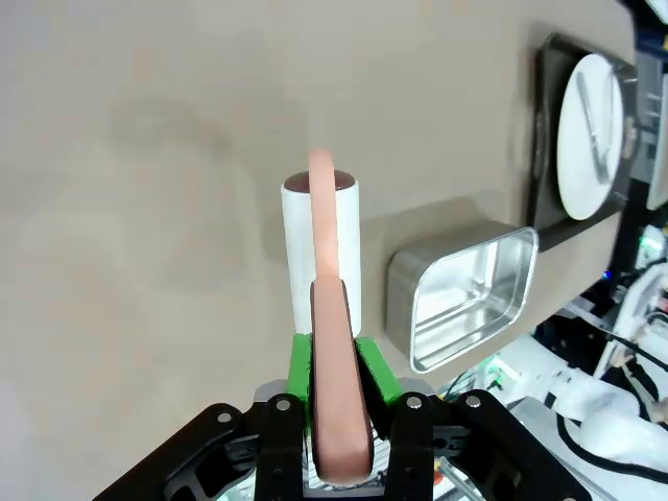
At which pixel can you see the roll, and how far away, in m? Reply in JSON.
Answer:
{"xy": [347, 251], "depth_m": 0.197}

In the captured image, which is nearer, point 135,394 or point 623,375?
point 135,394

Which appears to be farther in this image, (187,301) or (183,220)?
(187,301)

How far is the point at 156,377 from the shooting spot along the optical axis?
28.3cm

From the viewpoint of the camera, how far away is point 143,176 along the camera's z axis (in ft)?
0.75

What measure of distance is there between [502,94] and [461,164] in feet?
0.33

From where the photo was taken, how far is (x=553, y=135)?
16.34 inches

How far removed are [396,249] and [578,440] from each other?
619 mm

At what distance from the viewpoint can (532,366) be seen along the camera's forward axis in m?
0.75

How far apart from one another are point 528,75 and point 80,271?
1.615 ft

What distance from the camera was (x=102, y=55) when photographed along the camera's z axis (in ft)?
0.61

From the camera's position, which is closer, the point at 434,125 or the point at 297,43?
the point at 297,43

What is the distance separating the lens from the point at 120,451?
0.28m

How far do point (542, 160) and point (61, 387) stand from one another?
559 mm

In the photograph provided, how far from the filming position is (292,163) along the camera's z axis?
11.03 inches

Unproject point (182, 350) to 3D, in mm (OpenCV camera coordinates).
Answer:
(-123, 77, 287)

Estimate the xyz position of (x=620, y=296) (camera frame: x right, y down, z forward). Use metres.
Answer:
(1.358, 0.193, 1.421)

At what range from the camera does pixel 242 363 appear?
1.055 feet
